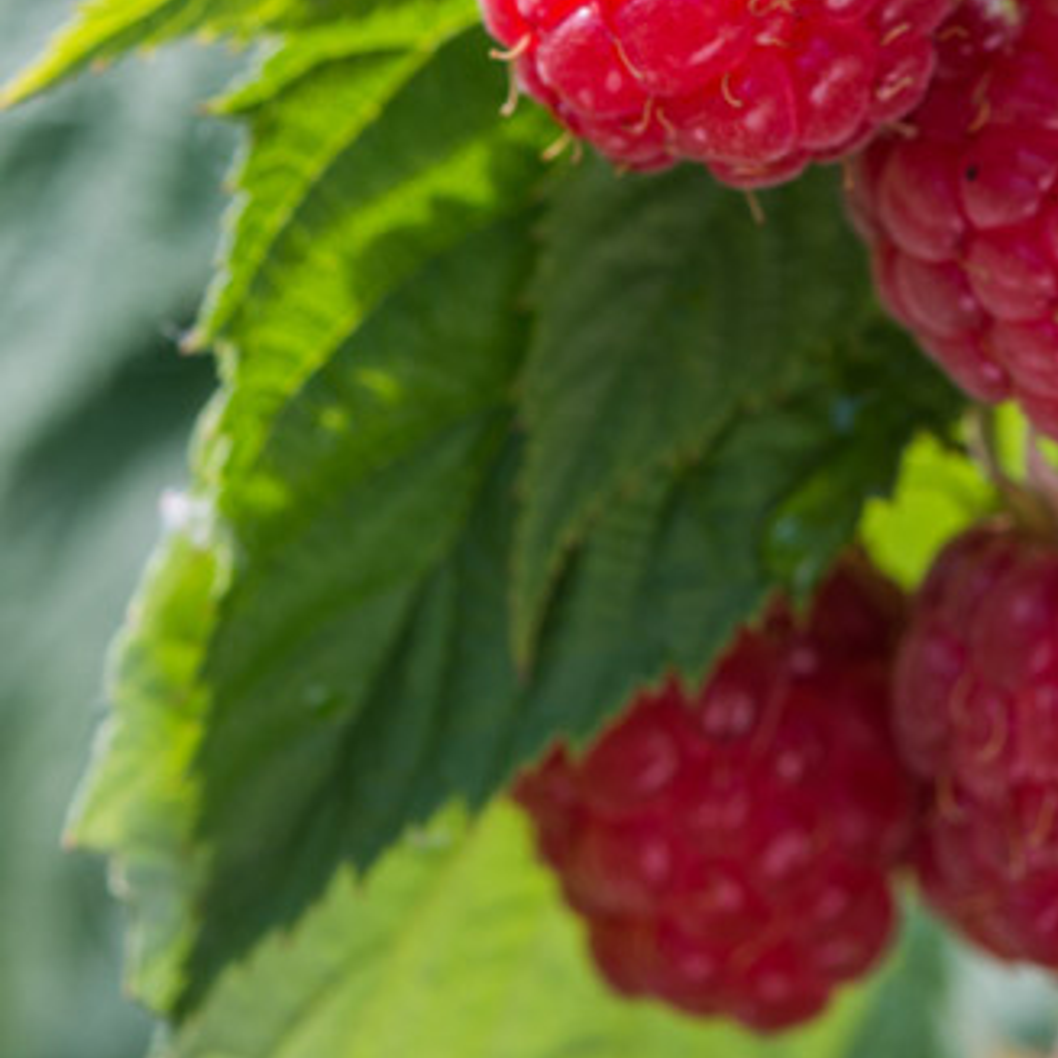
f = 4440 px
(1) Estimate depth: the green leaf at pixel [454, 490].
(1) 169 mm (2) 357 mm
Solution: 1
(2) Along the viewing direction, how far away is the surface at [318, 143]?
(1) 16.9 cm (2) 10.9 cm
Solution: 1
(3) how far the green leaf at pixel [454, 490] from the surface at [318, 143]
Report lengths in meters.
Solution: 0.014 m
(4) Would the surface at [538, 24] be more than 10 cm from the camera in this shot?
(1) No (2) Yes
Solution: 2
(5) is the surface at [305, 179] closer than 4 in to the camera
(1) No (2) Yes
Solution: 1
